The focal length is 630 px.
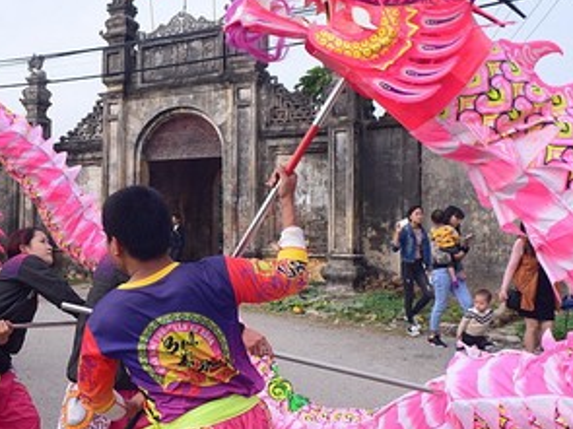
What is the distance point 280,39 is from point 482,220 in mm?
8372

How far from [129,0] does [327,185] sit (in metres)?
5.95

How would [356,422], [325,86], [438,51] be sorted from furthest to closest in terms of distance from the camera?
[325,86], [356,422], [438,51]

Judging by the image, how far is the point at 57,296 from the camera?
2.80m

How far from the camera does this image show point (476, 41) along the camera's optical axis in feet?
8.12

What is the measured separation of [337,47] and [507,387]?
4.52 ft

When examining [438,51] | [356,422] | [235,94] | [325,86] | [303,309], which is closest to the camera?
[438,51]

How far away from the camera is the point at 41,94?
44.3 ft

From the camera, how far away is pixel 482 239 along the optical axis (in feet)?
34.1

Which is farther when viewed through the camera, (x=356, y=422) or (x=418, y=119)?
(x=356, y=422)

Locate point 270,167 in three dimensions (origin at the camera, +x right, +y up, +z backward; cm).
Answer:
(-33, 89, -1197)

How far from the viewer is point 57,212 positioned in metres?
4.18

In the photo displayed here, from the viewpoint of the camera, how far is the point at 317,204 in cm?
1177

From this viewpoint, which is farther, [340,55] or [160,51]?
[160,51]

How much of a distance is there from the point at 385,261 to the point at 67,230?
25.5ft

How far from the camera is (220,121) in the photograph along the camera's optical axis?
1224cm

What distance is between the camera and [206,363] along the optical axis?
181cm

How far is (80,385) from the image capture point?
6.40 ft

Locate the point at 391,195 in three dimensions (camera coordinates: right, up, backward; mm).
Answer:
(1739, 350, -11211)

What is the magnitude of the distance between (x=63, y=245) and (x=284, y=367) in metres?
3.13

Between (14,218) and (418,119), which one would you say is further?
(14,218)

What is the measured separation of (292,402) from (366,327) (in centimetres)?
538

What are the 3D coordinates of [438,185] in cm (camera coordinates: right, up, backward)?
(242, 50, -1085)
